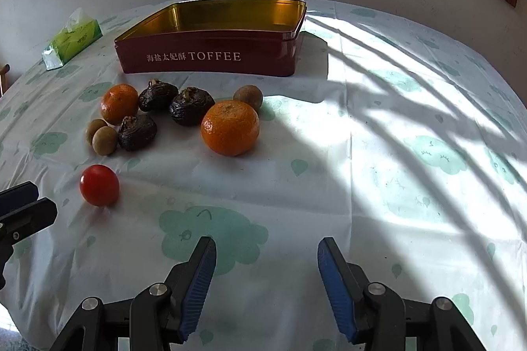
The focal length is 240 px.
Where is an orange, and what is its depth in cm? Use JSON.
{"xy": [229, 129], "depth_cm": 15.4}
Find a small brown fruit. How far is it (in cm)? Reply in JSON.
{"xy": [105, 139], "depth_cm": 16.6}
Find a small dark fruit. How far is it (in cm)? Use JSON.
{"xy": [190, 106], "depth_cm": 17.9}
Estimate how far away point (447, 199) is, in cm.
15.1
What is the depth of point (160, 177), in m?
0.164
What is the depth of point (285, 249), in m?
0.134
